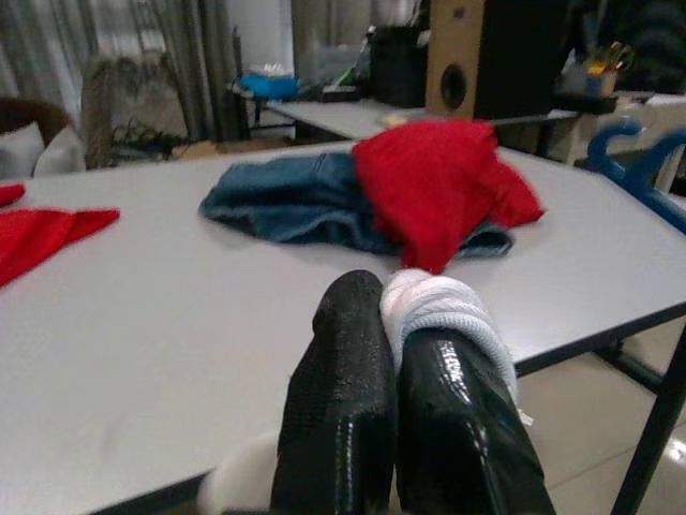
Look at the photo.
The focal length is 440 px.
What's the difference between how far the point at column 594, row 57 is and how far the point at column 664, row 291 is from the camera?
Estimated 808 mm.
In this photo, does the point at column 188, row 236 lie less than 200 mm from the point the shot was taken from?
No.
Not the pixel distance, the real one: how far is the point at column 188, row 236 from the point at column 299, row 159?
About 179 mm apart.
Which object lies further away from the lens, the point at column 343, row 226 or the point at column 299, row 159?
The point at column 299, row 159 is deeper.
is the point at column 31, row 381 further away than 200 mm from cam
Yes.
